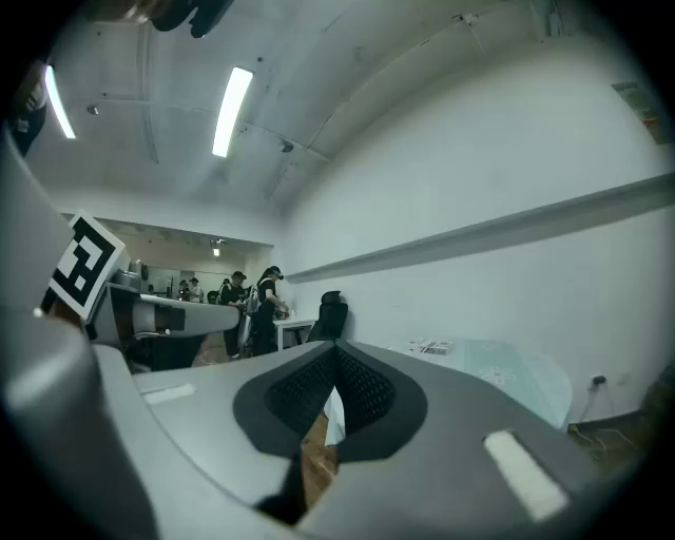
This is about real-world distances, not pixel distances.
pixel [457, 355] distance from pixel [346, 247]: 1.34 m
distance camera to pixel [313, 272]: 2.45 m
more distant of pixel [311, 264] / pixel [246, 228]: pixel [246, 228]
pixel [292, 280] to pixel [246, 228] dist: 1.36 m
farther from camera (pixel [292, 280] vs pixel [457, 355]): pixel [292, 280]
pixel [346, 247] camera depth: 1.68 m
pixel [476, 290] range from camera: 0.86 m
